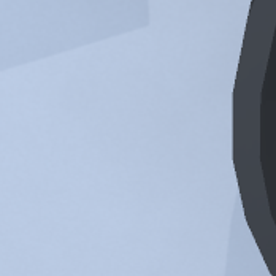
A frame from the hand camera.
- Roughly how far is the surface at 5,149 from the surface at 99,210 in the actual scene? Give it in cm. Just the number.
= 1.9
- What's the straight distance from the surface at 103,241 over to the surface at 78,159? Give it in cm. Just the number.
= 1.8
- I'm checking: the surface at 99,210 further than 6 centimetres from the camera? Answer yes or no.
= yes
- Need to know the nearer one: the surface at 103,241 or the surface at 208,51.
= surface at 208,51
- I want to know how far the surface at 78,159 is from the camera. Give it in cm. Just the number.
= 13.0
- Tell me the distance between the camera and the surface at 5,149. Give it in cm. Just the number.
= 12.9
